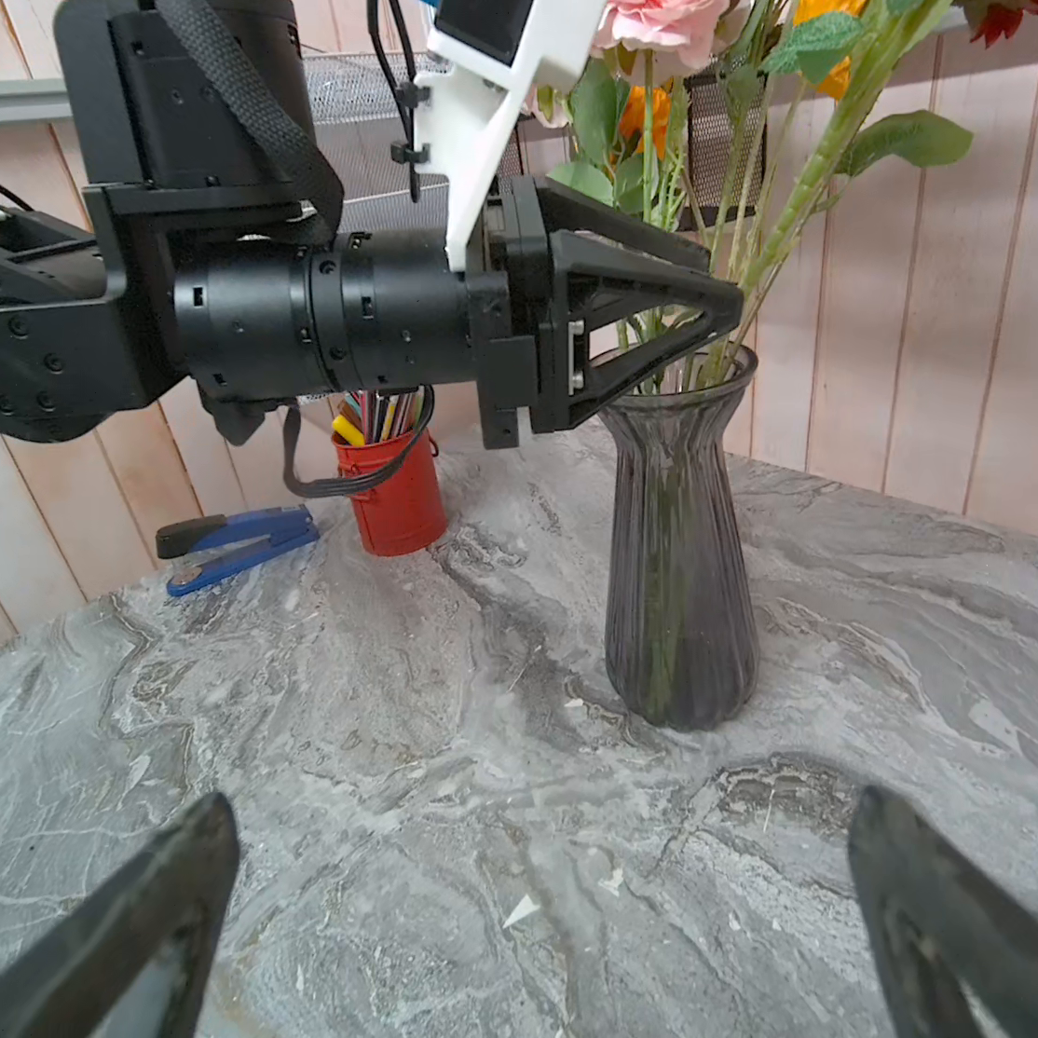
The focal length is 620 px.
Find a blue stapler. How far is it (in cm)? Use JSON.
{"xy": [277, 531], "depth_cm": 67.7}
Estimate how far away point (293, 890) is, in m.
0.350
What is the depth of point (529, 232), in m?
0.204
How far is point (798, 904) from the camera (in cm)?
30.5
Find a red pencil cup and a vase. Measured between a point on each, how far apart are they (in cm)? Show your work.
Red pencil cup: at (401, 515), depth ≈ 63.1 cm
Vase: at (680, 639), depth ≈ 38.2 cm
Gap in the image plane ≈ 23.6 cm
Depth gap = 63.1 - 38.2 = 24.9 cm
Distance = √(gap in the image plane² + depth gap²) = √(23.6² + 24.9²) = 34.3 cm
